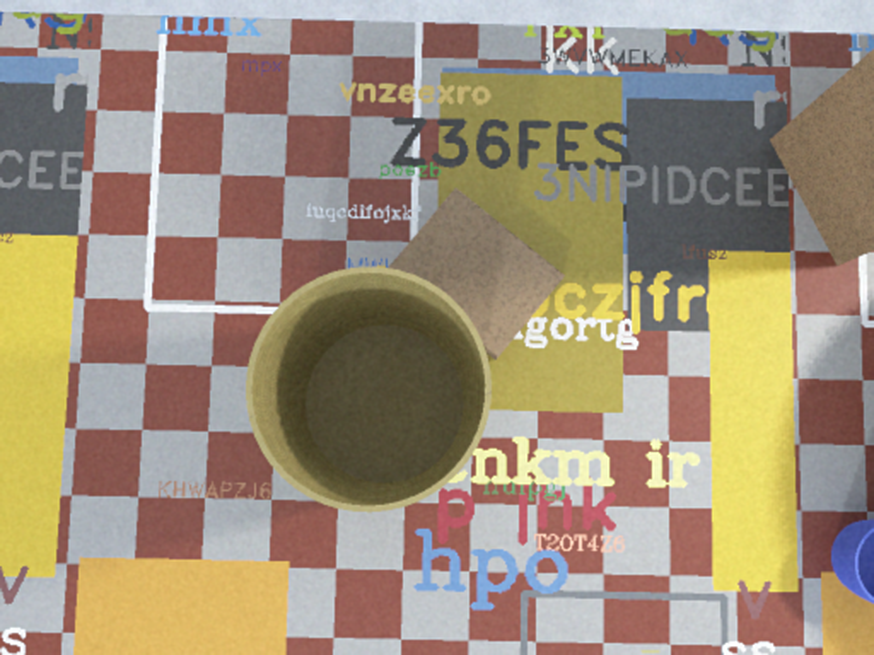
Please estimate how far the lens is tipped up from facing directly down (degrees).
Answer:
Roughly 7°
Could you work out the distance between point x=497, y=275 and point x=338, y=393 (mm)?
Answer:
Roughly 85 mm
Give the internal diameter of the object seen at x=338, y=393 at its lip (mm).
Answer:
Roughly 72 mm
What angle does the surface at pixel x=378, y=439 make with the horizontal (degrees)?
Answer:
Roughly 0°
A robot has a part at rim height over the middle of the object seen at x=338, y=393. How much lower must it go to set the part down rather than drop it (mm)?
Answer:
Roughly 117 mm
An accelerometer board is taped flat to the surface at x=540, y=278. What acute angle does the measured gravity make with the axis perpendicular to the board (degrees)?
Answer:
Roughly 0°
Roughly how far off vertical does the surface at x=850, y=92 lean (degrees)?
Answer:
Roughly 0°
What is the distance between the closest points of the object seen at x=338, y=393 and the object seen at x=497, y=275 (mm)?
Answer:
Roughly 9 mm
